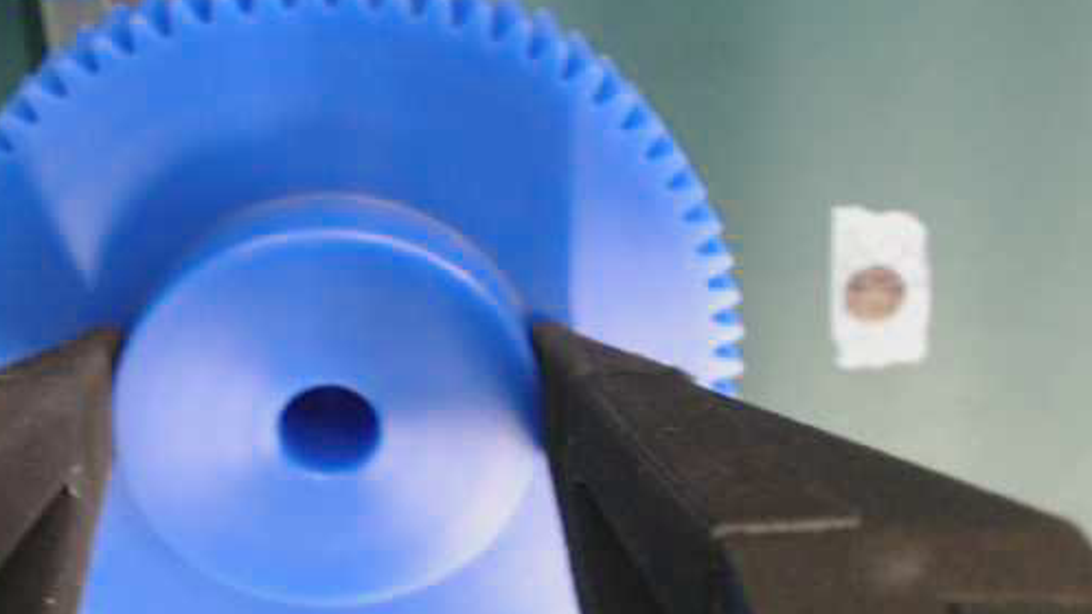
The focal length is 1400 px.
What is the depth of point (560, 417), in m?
0.15
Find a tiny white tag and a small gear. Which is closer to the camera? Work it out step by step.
Tiny white tag: pixel (882, 288), depth: about 26.7 cm
Small gear: pixel (327, 189), depth: about 15.9 cm
Depths: 15.9 < 26.7
Answer: small gear
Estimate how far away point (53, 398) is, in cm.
13.6
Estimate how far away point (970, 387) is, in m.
0.27
